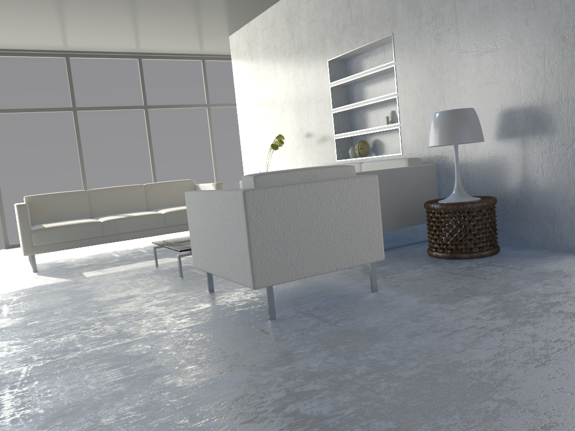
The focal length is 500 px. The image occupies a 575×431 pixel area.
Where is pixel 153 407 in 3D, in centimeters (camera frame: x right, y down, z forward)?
(-40, 57, 148)

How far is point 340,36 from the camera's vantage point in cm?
463

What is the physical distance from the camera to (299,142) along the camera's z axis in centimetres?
551

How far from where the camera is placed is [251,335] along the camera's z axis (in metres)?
2.05

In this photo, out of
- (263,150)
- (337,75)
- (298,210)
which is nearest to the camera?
(298,210)

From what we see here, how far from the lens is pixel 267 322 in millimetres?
2198

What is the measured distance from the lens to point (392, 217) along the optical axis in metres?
3.58

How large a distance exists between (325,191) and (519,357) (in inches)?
43.1

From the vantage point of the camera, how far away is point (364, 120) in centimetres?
482

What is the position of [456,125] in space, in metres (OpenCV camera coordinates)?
(1.04, -0.55, 3.05)

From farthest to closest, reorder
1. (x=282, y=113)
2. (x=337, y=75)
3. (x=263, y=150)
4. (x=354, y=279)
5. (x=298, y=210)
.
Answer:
(x=263, y=150), (x=282, y=113), (x=337, y=75), (x=354, y=279), (x=298, y=210)

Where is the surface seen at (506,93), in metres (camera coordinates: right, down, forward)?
(1.42, -0.79, 3.23)

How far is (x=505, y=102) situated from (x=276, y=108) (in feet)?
10.0

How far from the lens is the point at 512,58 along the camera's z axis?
3.16 metres

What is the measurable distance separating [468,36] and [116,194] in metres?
3.60

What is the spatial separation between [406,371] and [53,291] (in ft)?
8.74

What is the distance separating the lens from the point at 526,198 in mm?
3204

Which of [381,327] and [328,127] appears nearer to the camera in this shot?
[381,327]

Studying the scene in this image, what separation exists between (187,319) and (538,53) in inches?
101

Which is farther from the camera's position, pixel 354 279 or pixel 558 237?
pixel 558 237

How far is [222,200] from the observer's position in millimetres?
2344

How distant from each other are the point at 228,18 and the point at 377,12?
2.35 m

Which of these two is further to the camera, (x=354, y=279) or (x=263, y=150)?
(x=263, y=150)
